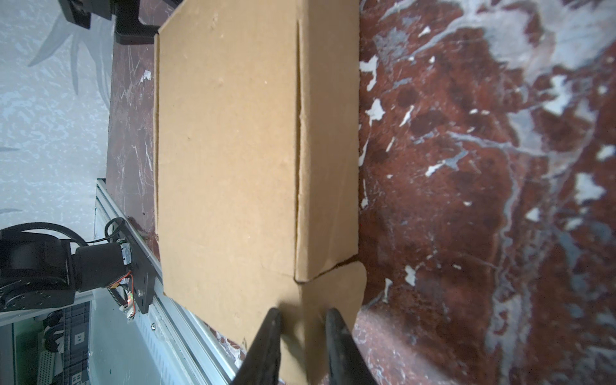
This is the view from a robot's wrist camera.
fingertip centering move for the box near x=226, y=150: 0.037 meters left, then 0.056 meters up
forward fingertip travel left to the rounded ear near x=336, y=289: 0.008 meters
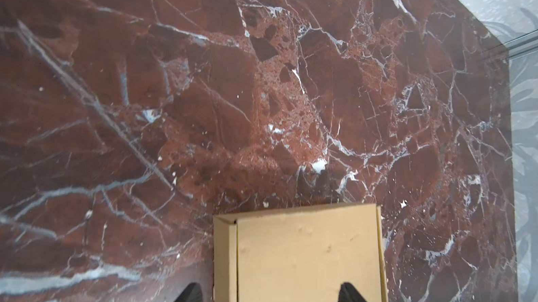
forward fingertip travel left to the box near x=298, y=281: 0.058 meters
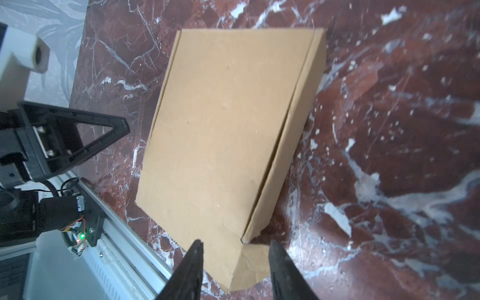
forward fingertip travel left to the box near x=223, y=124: 0.082 meters
